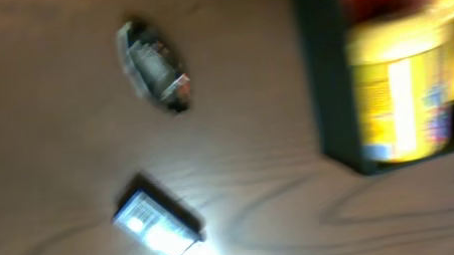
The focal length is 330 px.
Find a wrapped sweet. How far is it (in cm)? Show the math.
Location: (155, 66)
Edges: (125, 22), (181, 112)
Size in the image = sqrt((181 - 125)^2 + (112 - 22)^2) = 106 px
Physical size: about 7.9 cm
Distance = focal length * physical size / size in the image = 330 * 7.9 / 106 = 24.6 cm
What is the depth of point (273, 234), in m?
0.32
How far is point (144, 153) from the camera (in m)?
0.29
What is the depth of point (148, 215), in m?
0.29
